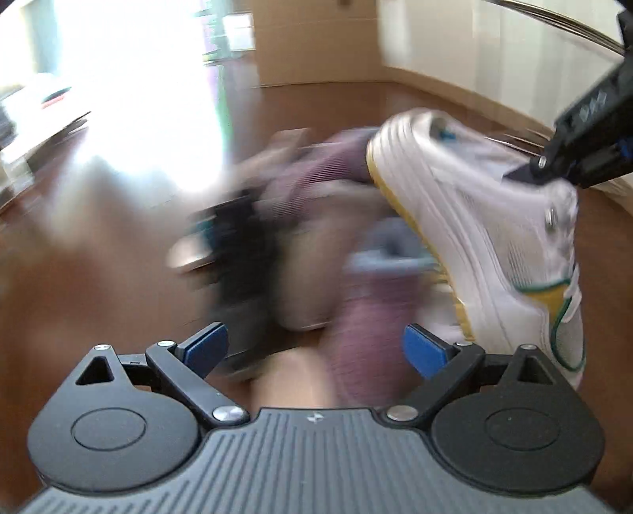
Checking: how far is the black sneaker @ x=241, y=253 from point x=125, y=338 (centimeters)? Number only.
28.7
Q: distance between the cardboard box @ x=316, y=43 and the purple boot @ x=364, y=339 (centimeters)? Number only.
147.1
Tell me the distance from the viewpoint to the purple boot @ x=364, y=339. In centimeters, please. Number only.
32.1
